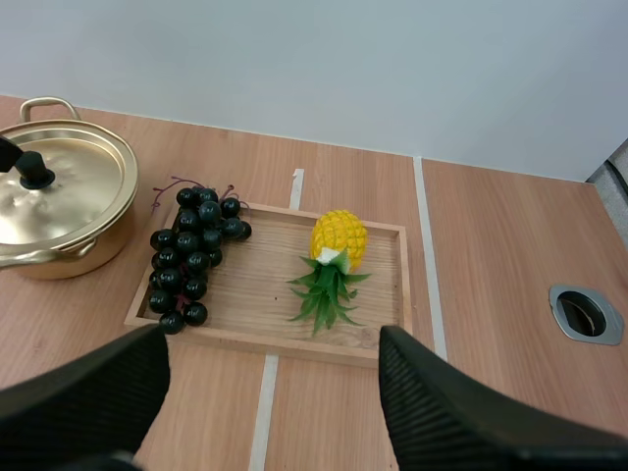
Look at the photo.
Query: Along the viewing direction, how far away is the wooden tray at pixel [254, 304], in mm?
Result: 371
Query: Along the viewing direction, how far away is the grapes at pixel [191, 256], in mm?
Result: 337
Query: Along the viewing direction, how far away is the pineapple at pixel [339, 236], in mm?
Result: 361
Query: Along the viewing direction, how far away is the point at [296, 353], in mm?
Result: 345
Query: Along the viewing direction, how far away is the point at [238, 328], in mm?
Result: 355
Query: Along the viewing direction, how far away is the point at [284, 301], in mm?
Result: 378
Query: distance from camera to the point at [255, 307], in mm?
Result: 370
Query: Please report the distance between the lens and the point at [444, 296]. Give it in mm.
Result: 413
